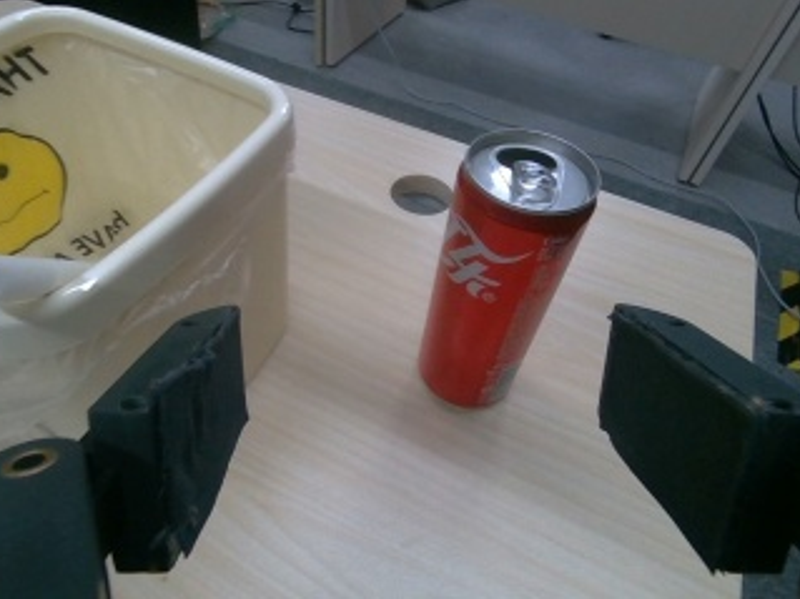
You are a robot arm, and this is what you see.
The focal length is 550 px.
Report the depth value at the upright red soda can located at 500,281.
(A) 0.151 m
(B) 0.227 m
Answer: (B)
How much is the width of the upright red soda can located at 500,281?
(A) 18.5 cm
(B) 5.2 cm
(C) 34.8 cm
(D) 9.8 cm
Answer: (B)
